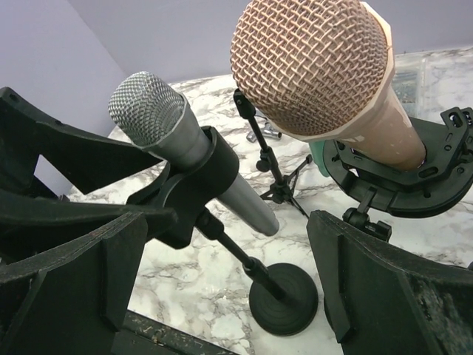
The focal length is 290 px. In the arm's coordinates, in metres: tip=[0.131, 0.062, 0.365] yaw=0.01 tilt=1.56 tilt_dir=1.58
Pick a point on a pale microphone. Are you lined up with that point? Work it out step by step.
Pale microphone: pixel (312, 61)
Spot straight below the gripper: (325, 341)
Offset right in the picture ≈ 0.056 m, ignoring height (the point only appears left of the landing spot because of the viewpoint)
Offset up in the picture ≈ -0.007 m, ignoring height (the point only appears above the landing spot because of the viewpoint)
Picture right, in the arm's axes = (cos(yaw), sin(yaw)) = (cos(0.01), sin(0.01)) = (1.000, 0.010)
Picture up, in the arm's axes = (-sin(yaw), cos(yaw)) = (-0.010, 1.000)
Move = offset right · picture right + offset up · picture up = 0.056 · (1.000, 0.010) + (-0.007) · (-0.010, 1.000) = (0.056, -0.006) m
Target = tip + move = (0.131, 0.062) + (0.056, -0.006) = (0.187, 0.056) m
Distance to move = √(0.056² + (-0.006)²) = 0.056 m
Lined up (within 0.02 m)? 0.056 ≥ 0.02, so no
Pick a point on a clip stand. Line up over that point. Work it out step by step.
Clip stand: pixel (281, 191)
Spot straight below the gripper: (325, 341)
Offset right in the picture ≈ -0.023 m
Offset up in the picture ≈ 0.226 m
Picture right, in the arm's axes = (cos(yaw), sin(yaw)) = (cos(0.01), sin(0.01)) = (1.000, 0.010)
Picture up, in the arm's axes = (-sin(yaw), cos(yaw)) = (-0.010, 1.000)
Move = offset right · picture right + offset up · picture up = -0.023 · (1.000, 0.010) + 0.226 · (-0.010, 1.000) = (-0.025, 0.226) m
Target = tip + move = (0.131, 0.062) + (-0.025, 0.226) = (0.106, 0.288) m
Distance to move = √((-0.025)² + 0.226²) = 0.227 m
Lined up already (within 0.02 m)? 0.227 ≥ 0.02, so no
